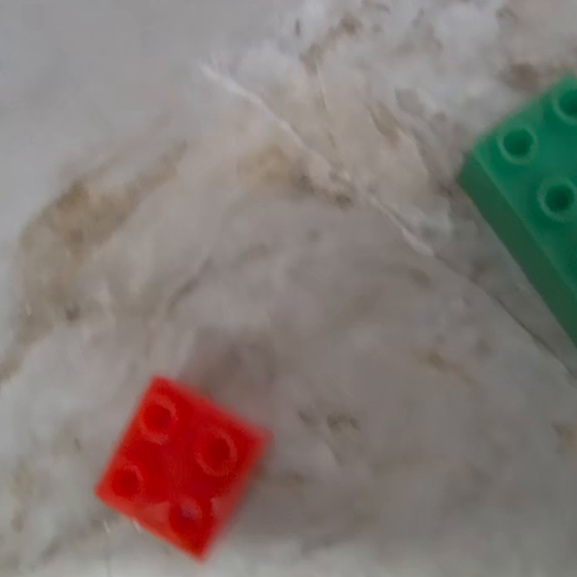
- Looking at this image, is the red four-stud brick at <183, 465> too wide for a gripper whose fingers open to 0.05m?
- Nope.
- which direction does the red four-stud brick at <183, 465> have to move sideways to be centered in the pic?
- Right.
